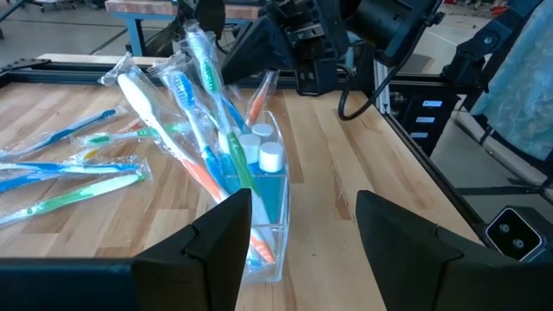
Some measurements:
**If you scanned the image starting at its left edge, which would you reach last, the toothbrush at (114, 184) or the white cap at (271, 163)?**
the white cap

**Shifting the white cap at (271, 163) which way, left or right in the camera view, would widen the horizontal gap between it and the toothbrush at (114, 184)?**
right

